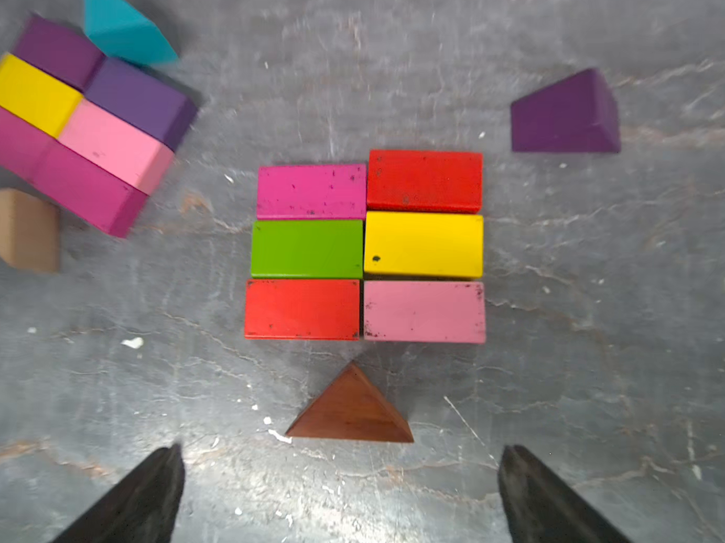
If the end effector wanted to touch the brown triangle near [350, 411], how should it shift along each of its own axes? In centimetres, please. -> It's 0.3 centimetres to the right, 3.9 centimetres down and 5.1 centimetres forward.
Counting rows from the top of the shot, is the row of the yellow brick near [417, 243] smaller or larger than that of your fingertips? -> The row number is smaller for the yellow brick near [417, 243].
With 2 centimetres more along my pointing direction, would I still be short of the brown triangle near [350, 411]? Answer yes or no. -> yes
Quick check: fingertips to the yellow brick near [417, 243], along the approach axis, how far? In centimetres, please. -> Approx. 10.4 centimetres.
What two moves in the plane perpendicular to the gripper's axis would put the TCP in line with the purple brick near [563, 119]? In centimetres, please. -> To center the purple brick near [563, 119] on the tool axis, the gripper moves 11.2 centimetres to the right and 6.9 centimetres up.
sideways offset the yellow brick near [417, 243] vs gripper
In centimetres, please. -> Approximately 3.7 centimetres to the right.
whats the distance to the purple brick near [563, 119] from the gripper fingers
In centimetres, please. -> That's about 18.5 centimetres.
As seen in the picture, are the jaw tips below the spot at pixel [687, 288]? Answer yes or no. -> Yes.
